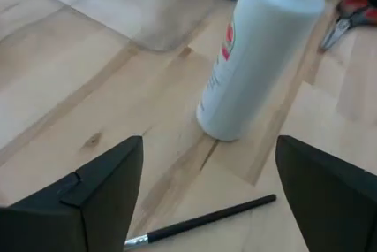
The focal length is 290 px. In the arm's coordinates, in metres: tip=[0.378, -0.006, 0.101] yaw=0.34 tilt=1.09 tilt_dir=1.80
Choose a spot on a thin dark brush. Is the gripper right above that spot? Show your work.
Thin dark brush: at (201, 222)
Going straight down, the gripper lands at: (167, 231)
Error right in the image ≈ 0.024 m
Error up in the image ≈ 0.007 m
Image right, in the arm's axes = (cos(yaw), sin(yaw)) = (cos(0.34), sin(0.34)) = (0.943, 0.333)
Image up, in the arm's axes = (-sin(yaw), cos(yaw)) = (-0.333, 0.943)
Move = error right × image right + error up × image up = 0.024 × (0.943, 0.333) + 0.007 × (-0.333, 0.943) = (0.020, 0.015) m
Goal = tip + move = (0.378, -0.006) + (0.020, 0.015) = (0.398, 0.009) m
Length of the move = √(0.020² + 0.015²) = 0.025 m
Lined up (within 0.02 m)? 0.025 ≥ 0.02, so no
